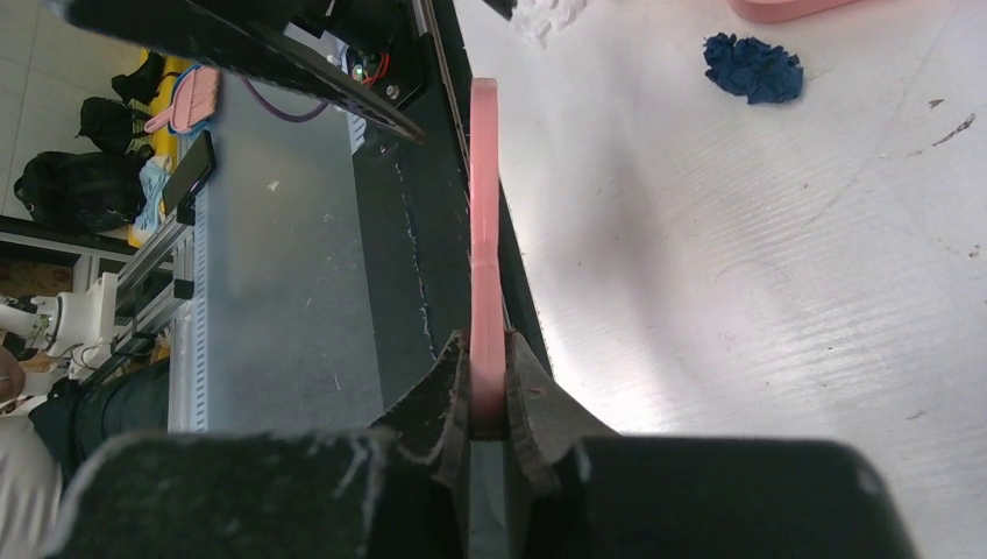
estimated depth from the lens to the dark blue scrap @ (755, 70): 27 centimetres.
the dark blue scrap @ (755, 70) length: 5 centimetres.
